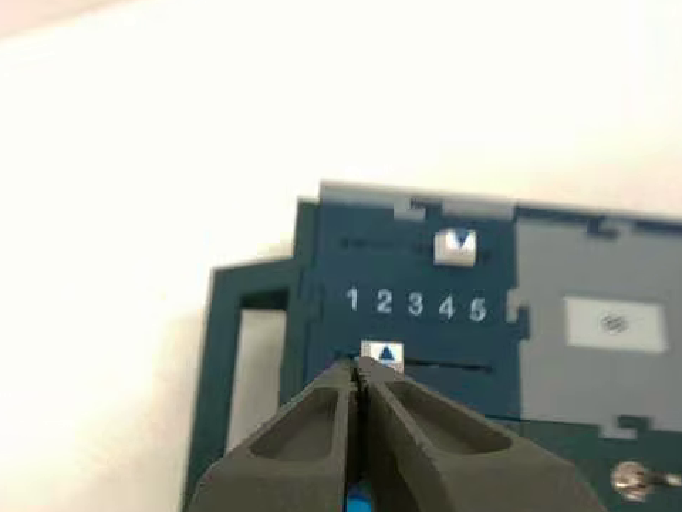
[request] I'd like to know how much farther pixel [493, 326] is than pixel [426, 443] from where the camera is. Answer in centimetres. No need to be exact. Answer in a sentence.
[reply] The depth gap between pixel [426, 443] and the farther pixel [493, 326] is 21 cm.
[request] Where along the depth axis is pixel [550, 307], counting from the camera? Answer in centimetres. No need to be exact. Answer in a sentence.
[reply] The camera's distance to pixel [550, 307] comes out to 31 cm.
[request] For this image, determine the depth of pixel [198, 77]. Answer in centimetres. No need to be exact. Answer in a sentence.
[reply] The camera is separated from pixel [198, 77] by 44 cm.
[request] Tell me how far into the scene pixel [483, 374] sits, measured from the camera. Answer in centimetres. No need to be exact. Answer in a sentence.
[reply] In this image, the depth of pixel [483, 374] is roughly 29 cm.
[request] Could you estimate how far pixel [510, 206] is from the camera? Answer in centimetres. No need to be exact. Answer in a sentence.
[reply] In this image, the depth of pixel [510, 206] is roughly 32 cm.
